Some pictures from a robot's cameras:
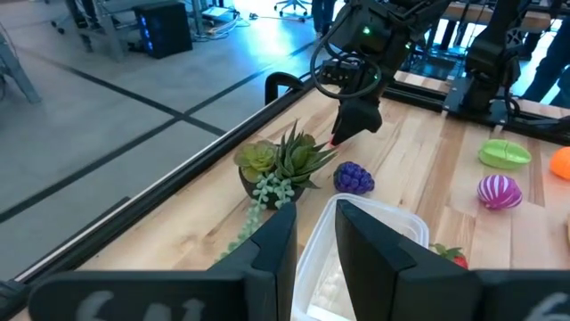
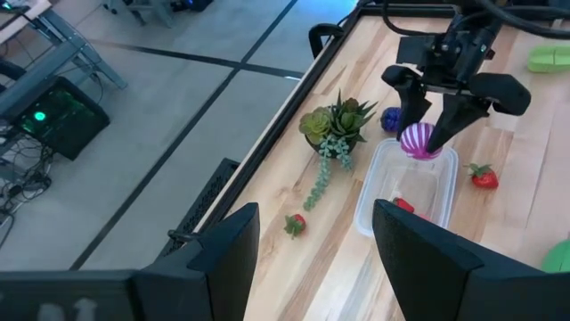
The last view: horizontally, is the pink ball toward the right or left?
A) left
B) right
B

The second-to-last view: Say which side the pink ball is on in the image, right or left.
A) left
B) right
B

